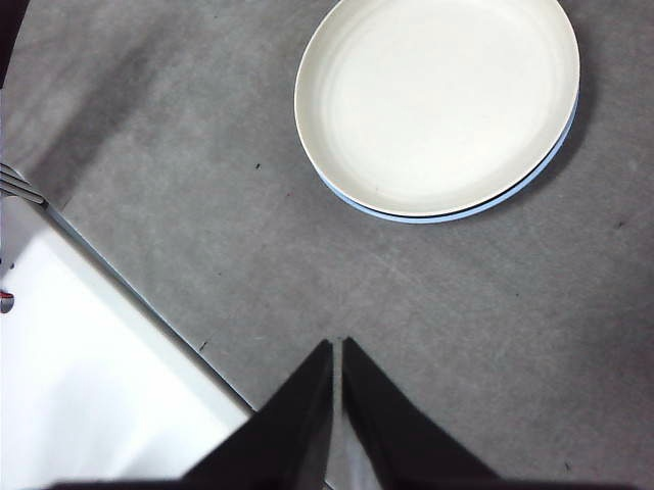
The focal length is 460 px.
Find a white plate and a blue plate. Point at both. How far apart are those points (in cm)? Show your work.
White plate: pixel (436, 102), depth ≈ 35.7 cm
Blue plate: pixel (472, 211), depth ≈ 30.9 cm
Difference in the image plane ≈ 8.9 cm
Depth difference = 35.7 - 30.9 = 4.8 cm
Total distance = √(difference in the image plane² + depth difference²) = √(8.9² + 4.8²) = 10.1 cm
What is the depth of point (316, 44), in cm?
37.0
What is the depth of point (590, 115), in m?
0.325
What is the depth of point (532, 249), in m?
0.311
